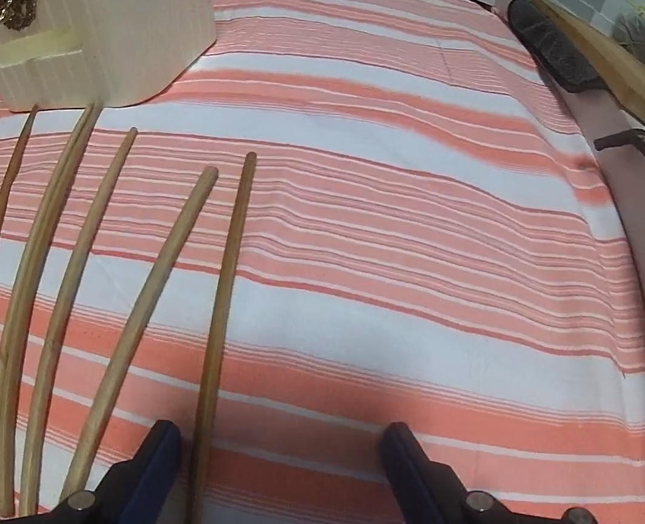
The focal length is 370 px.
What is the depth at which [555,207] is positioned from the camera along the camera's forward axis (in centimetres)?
18.1

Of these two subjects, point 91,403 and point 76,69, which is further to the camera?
point 76,69

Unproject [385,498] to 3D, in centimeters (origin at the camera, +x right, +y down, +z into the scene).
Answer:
(2.3, 7.6, 10.3)

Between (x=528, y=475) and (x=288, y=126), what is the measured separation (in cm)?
19.9

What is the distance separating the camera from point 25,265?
0.426 feet

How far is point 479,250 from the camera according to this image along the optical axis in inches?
6.34

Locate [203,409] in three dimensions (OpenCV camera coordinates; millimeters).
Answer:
(-39, 49, 112)

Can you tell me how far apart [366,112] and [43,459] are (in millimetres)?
232

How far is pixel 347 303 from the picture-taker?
13.9 centimetres

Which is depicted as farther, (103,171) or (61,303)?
(103,171)

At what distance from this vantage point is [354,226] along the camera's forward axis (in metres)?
0.160

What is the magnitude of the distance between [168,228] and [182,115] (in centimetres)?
8.6

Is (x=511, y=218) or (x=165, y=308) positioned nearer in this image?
(x=165, y=308)

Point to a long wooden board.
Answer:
[637,83]

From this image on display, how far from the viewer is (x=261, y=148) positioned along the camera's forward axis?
18.2 cm

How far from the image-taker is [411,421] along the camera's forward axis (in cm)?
11.8

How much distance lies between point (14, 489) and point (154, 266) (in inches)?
4.26

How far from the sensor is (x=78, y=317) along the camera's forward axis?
124mm
